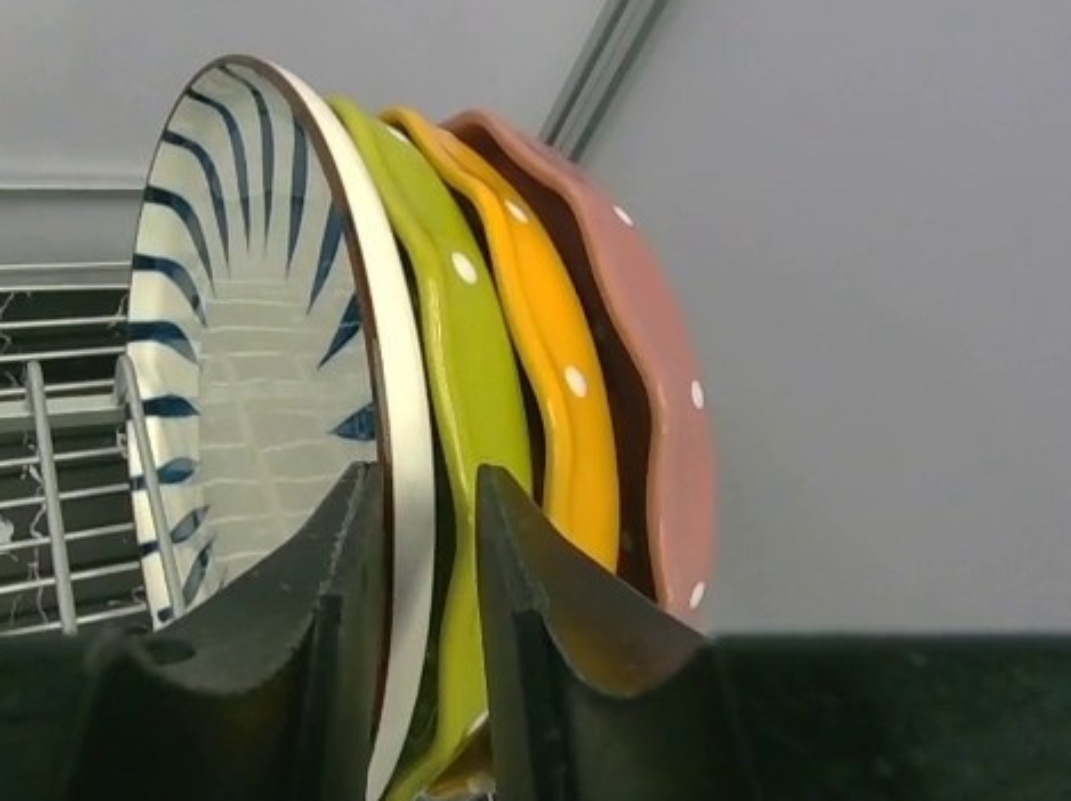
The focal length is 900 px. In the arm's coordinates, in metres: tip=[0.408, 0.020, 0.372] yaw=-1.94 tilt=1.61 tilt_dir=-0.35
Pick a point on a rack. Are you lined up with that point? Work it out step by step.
Rack: pixel (14, 457)
Where the gripper would land if lowered straight down: (412, 515)
Gap right in the image: about -0.145 m
Gap up in the image: about 0.225 m
Image right, in the arm's axes = (cos(yaw), sin(yaw)) = (cos(-1.94), sin(-1.94)) = (-0.361, -0.933)
Image up, in the arm's axes = (-sin(yaw), cos(yaw)) = (0.933, -0.361)
Move = gap right * image right + gap up * image up = -0.145 * (-0.361, -0.933) + 0.225 * (0.933, -0.361) = (0.262, 0.054) m
Target = tip + move = (0.408, 0.020) + (0.262, 0.054) = (0.670, 0.074) m
Length of the move = sqrt(0.262^2 + 0.054^2) = 0.268 m
Lined up (within 0.02 m)? 0.268 >= 0.02, so no
